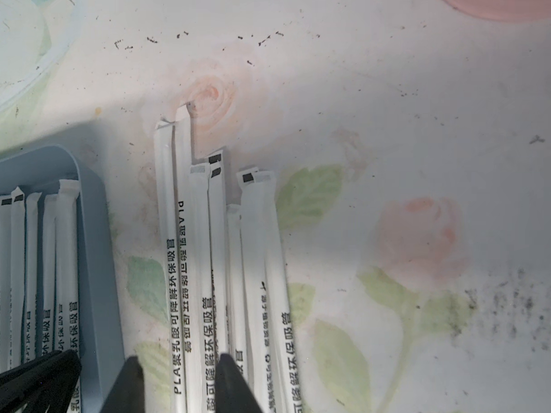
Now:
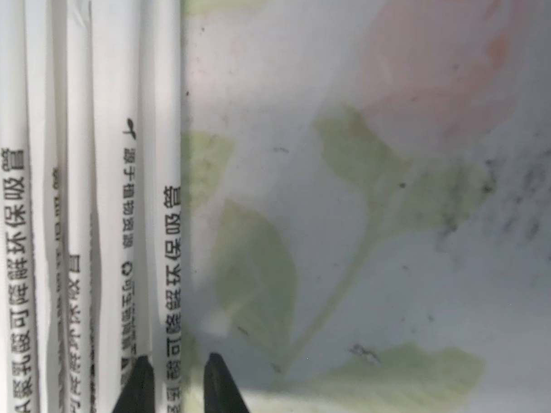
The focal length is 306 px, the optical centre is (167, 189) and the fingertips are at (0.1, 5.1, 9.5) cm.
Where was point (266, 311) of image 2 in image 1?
[353, 388]
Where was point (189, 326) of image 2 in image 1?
[306, 398]
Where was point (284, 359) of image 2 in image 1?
out of view
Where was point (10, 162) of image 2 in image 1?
[206, 304]
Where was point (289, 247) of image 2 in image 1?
[358, 346]
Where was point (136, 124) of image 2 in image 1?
[265, 283]
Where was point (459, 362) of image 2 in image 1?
out of view
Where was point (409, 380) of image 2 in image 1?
out of view
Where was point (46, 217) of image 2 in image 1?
[224, 331]
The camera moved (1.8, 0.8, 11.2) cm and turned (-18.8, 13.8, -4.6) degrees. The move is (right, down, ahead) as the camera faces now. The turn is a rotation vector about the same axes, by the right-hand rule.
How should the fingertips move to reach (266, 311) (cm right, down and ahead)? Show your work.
In image 1: (353, 388)
Lens distortion: small, but non-square pixels can throw off triangulation
Estimated depth ≈ 9.9 cm
Right of the camera ≈ 3.2 cm
Down from the camera ≈ 3.7 cm
Offset = (right, down, depth) − fingertips = (3.2, 3.7, 9.9) − (0.1, 5.1, 9.5) = (3.1, -1.4, 0.4) cm
Between the fingers? maybe
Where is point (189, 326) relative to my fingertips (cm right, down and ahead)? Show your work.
In image 1: (306, 398)
Lens distortion: small, but non-square pixels can throw off triangulation
Estimated depth ≈ 10.2 cm
Right of the camera ≈ 0.7 cm
Down from the camera ≈ 4.3 cm
Offset = (right, down, depth) − fingertips = (0.7, 4.3, 10.2) − (0.1, 5.1, 9.5) = (0.6, -0.8, 0.7) cm
Between the fingers? maybe
